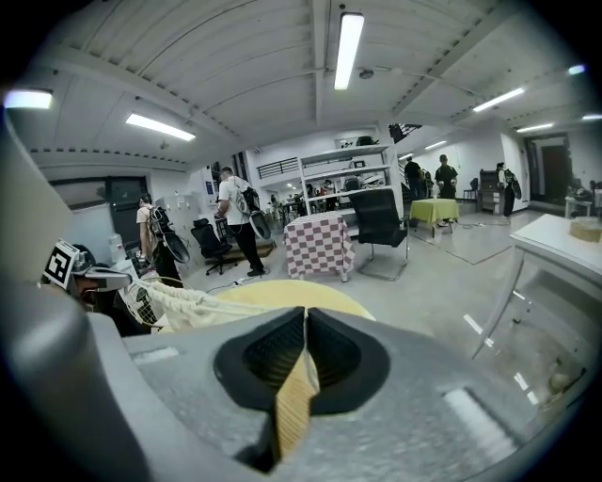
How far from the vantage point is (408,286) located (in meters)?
1.215

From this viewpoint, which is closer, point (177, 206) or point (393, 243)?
point (393, 243)

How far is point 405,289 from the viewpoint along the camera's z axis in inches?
46.94

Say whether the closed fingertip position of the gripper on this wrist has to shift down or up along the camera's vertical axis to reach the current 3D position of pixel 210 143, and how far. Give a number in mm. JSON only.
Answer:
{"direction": "up", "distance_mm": 2265}

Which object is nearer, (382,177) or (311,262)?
(311,262)

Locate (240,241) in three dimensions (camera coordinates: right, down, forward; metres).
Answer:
(-0.944, 0.055, 1.976)

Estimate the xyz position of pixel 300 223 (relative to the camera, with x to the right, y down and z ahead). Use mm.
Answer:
(-46, -146, 1468)

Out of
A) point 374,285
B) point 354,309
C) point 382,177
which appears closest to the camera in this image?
point 354,309

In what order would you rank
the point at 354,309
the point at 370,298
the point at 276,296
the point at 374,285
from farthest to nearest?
1. the point at 374,285
2. the point at 370,298
3. the point at 276,296
4. the point at 354,309

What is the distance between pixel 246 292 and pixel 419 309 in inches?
50.99

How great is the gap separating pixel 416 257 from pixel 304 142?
738.5cm

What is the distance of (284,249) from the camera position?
10.561 feet

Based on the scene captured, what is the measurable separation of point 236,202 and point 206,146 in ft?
7.927

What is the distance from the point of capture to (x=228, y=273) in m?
2.437

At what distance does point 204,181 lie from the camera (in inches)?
150.38

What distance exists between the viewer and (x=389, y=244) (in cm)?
132.5

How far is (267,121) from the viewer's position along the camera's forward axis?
8.312 ft

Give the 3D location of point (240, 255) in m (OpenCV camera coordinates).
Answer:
(-1.446, 0.401, 3.016)

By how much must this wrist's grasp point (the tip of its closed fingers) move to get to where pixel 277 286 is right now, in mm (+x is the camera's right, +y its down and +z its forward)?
(-83, 109, 348)

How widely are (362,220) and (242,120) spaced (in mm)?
2913

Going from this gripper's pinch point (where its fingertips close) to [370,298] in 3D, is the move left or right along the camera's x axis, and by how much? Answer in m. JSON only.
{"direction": "right", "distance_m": 0.625}

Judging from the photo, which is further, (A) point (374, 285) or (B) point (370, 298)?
(A) point (374, 285)

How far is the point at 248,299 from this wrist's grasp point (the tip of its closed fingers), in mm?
369

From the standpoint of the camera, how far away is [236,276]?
2.274 m

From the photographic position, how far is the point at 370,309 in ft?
3.626

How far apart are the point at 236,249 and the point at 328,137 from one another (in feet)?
23.505

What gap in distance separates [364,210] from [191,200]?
12.927ft
